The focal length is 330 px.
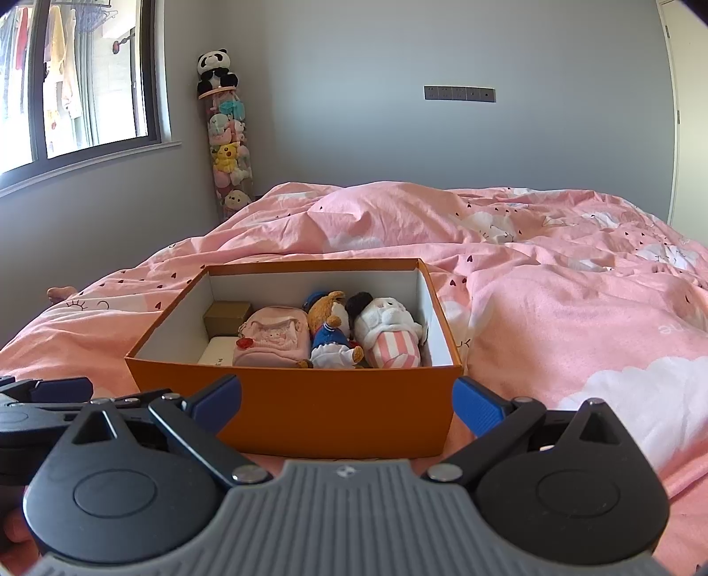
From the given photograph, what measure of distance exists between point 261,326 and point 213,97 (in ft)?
6.755

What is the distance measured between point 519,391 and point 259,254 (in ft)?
1.974

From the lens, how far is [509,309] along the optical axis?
1.180 feet

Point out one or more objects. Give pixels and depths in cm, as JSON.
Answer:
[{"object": "box", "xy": [310, 408], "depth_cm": 25.3}, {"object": "case", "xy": [217, 352], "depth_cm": 40.1}, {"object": "bed", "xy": [553, 310], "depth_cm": 32.9}]

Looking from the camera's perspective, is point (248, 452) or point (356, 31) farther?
point (356, 31)

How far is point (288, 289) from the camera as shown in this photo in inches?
17.56

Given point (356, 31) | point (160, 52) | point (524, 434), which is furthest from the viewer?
point (356, 31)

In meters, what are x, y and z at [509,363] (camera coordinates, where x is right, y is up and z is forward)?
(0.165, -0.066, 0.310)

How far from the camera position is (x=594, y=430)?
2.70 inches

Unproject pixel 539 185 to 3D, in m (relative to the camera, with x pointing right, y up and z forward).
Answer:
(1.210, 0.717, 1.768)

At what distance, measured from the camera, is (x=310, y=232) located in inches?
29.14

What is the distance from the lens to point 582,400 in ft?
0.666

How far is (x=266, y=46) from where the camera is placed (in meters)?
1.717

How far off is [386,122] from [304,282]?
1.782 m

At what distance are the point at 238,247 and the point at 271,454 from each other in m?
0.512

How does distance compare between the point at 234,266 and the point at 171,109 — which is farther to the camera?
the point at 171,109

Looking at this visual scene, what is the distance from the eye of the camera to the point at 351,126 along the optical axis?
189.7 centimetres

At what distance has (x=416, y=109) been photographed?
69.18 inches
